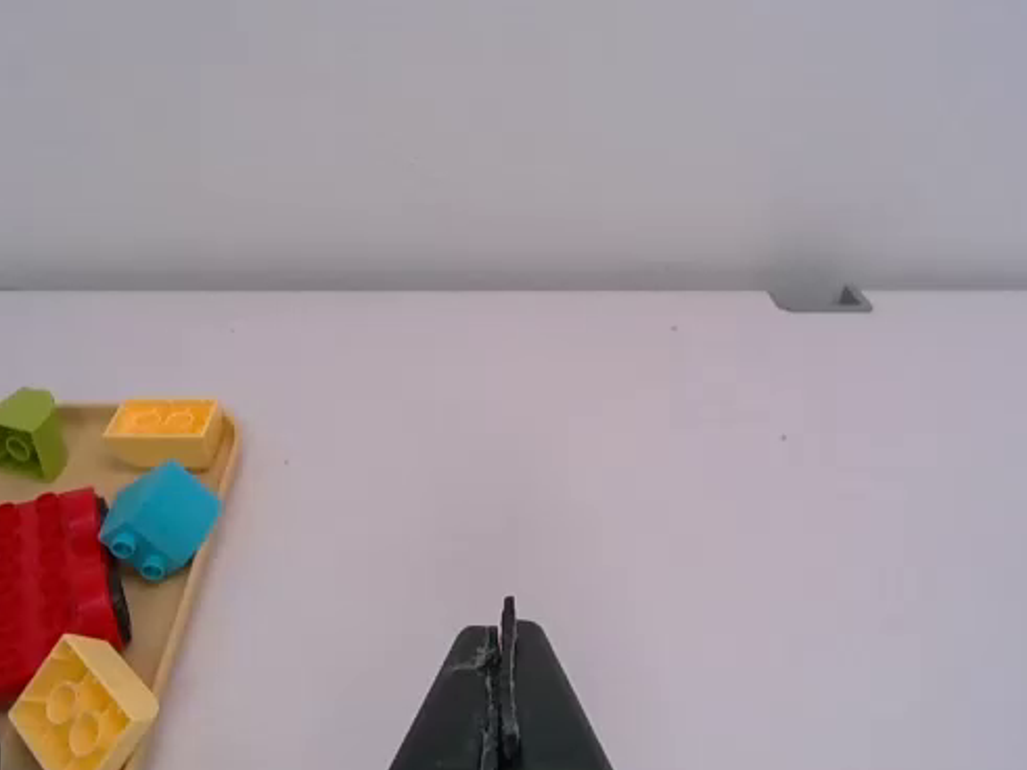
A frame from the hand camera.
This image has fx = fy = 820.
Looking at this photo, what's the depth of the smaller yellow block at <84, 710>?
about 26.0 centimetres
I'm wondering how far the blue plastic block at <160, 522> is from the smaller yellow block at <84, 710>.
about 8.5 centimetres
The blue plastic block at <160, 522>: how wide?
about 4.4 centimetres
